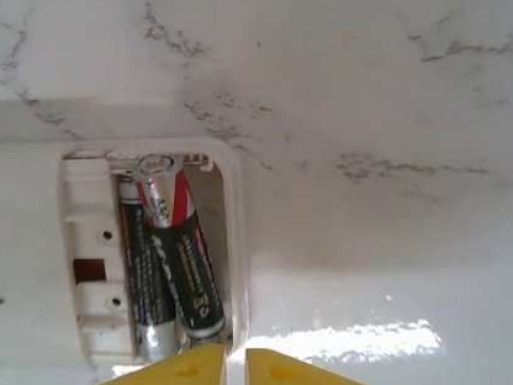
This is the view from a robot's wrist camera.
| length (the battery @ [160, 178]) (metres) | 0.041 |
